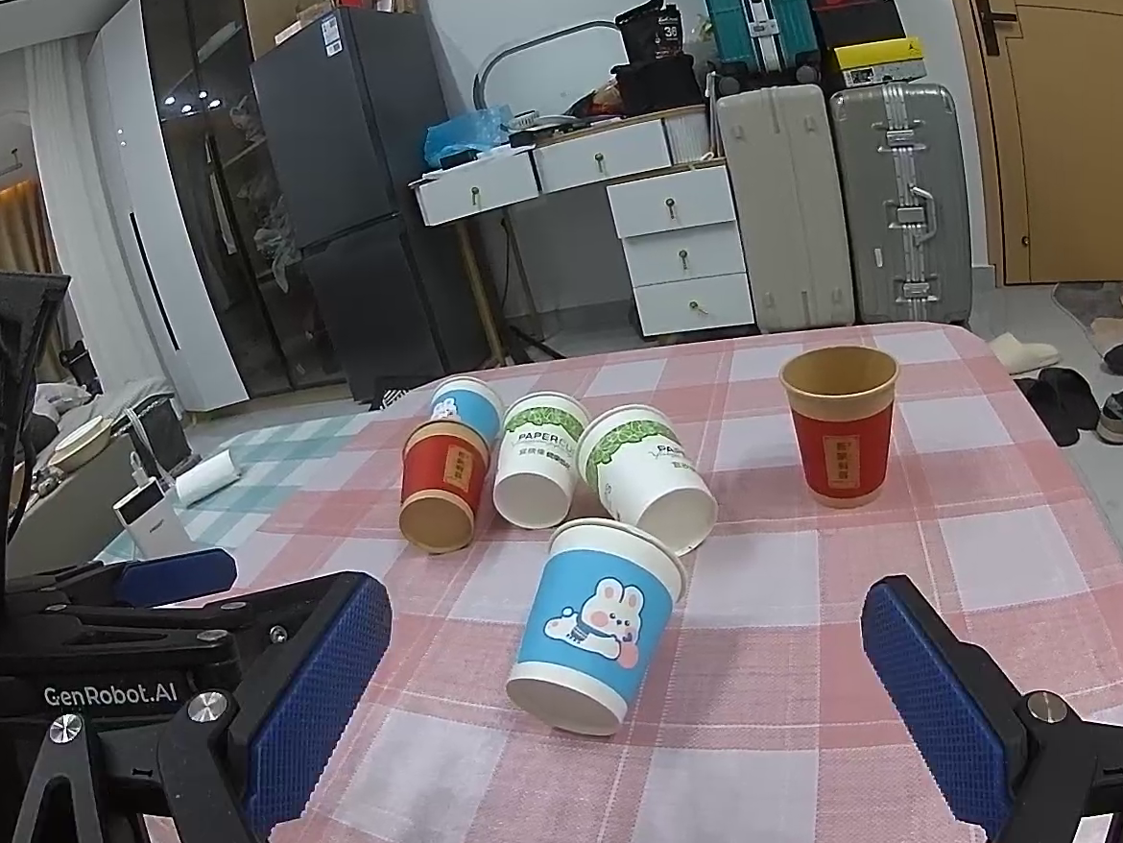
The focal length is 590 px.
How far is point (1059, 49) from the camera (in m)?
1.39
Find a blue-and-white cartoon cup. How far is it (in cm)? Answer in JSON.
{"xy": [611, 582], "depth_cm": 25.7}
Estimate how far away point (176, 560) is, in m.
0.19
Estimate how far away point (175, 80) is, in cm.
177.4
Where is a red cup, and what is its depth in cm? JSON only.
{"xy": [825, 378], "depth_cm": 36.5}
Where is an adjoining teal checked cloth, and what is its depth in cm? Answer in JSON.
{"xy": [275, 456], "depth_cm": 92.1}
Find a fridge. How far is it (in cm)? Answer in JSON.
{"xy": [350, 97], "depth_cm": 159.9}
